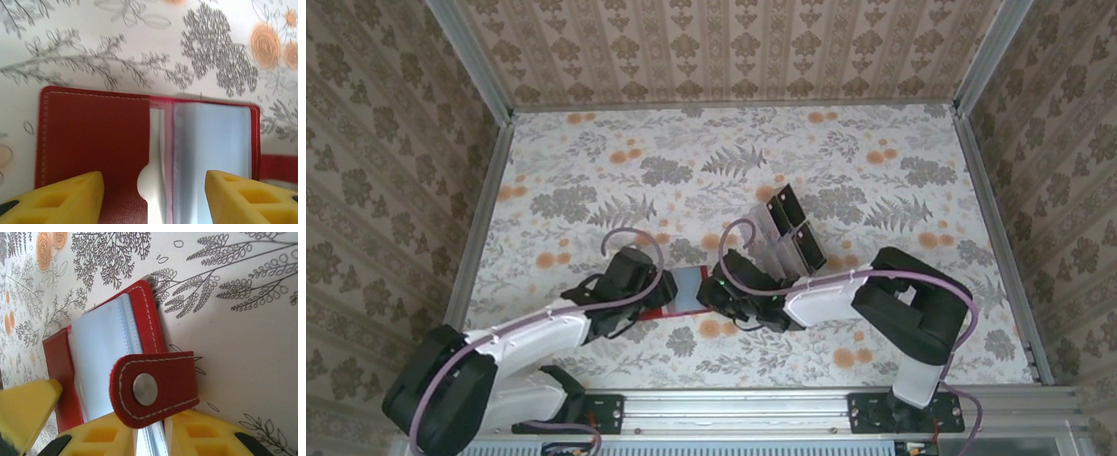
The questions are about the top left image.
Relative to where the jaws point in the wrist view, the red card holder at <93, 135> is 1.8 cm up.
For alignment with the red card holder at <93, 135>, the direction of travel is left.
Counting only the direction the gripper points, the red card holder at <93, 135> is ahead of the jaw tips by 1.3 cm.
